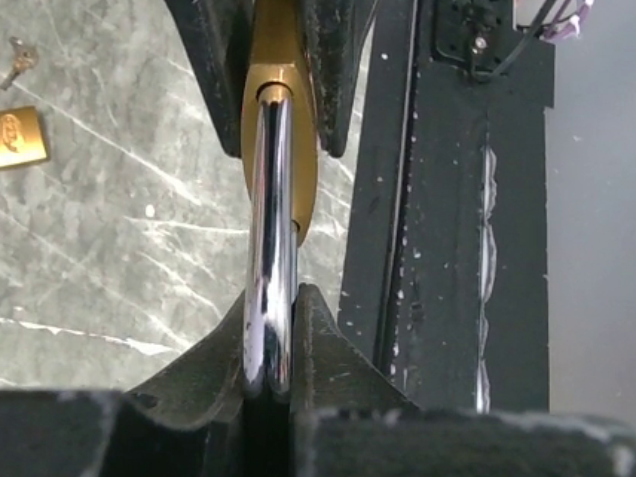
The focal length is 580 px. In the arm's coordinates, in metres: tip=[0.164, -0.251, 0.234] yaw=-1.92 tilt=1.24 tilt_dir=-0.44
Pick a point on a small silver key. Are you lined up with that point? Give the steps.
Small silver key: pixel (26, 54)
Where the gripper would land if lowered vertically: (214, 377)
Error right in the image ≈ -0.139 m
Error up in the image ≈ 0.205 m
Image right, in the arm's axes = (cos(yaw), sin(yaw)) = (cos(-1.92), sin(-1.92)) = (-0.342, -0.940)
Image up, in the arm's axes = (-sin(yaw), cos(yaw)) = (0.940, -0.342)
Move = error right × image right + error up × image up = -0.139 × (-0.342, -0.940) + 0.205 × (0.940, -0.342) = (0.240, 0.061) m
Target = tip + move = (0.164, -0.251) + (0.240, 0.061) = (0.404, -0.190) m
Length of the move = √(0.240² + 0.061²) = 0.248 m
Lined up (within 0.02 m)? 0.248 ≥ 0.02, so no
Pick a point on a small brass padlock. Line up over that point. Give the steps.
Small brass padlock: pixel (12, 131)
Where the gripper would land if lowered vertically: (214, 377)
Error right in the image ≈ -0.136 m
Error up in the image ≈ 0.142 m
Image right, in the arm's axes = (cos(yaw), sin(yaw)) = (cos(-1.92), sin(-1.92)) = (-0.342, -0.940)
Image up, in the arm's axes = (-sin(yaw), cos(yaw)) = (0.940, -0.342)
Move = error right × image right + error up × image up = -0.136 × (-0.342, -0.940) + 0.142 × (0.940, -0.342) = (0.180, 0.079) m
Target = tip + move = (0.164, -0.251) + (0.180, 0.079) = (0.344, -0.172) m
Length of the move = √(0.180² + 0.079²) = 0.197 m
Lined up before the move (within 0.02 m)? 0.197 ≥ 0.02, so no
